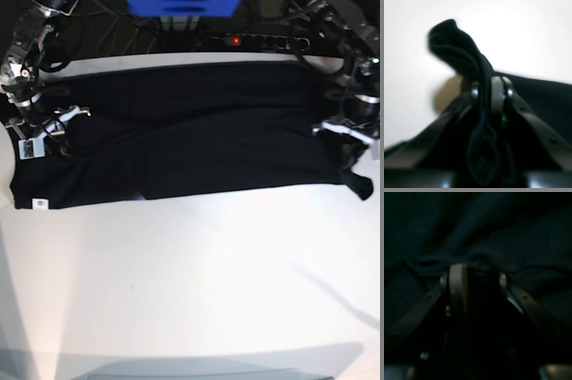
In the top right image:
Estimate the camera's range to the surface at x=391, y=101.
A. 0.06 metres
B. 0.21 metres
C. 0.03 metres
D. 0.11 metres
B.
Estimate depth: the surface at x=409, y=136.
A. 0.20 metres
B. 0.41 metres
A.
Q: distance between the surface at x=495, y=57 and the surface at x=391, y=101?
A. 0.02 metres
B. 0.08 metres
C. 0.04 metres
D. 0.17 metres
D.
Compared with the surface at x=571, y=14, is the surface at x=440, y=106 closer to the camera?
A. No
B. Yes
B.
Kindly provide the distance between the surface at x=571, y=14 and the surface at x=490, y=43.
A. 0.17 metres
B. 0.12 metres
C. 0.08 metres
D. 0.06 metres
A.
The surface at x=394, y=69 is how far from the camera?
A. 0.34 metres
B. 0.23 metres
B.
